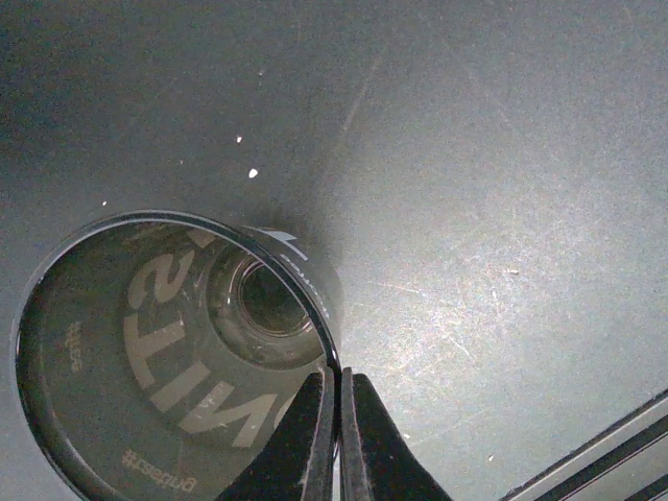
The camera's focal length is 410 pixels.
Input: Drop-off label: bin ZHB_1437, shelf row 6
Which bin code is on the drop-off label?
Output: ZHB_1437
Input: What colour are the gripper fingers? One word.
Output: Black
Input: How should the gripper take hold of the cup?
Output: Gently by the rim or wall, without squeezing hard.
Input: Ranking the surface at (x=596, y=135) and the surface at (x=147, y=317) by distance from the camera, which comes out farther?
Output: the surface at (x=596, y=135)
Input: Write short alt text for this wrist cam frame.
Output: A clear cup with pale lettering stands on a dark, scuffed surface beside black gripper tips.
Input: how far between the point located at (x=158, y=356) and the surface at (x=531, y=84)
Output: 0.195 meters
Input: Checking: how far is the surface at (x=443, y=397) from my camera right now?
Output: 0.218 meters
Input: Range to the point located at (x=158, y=356)?
Output: 0.151 meters
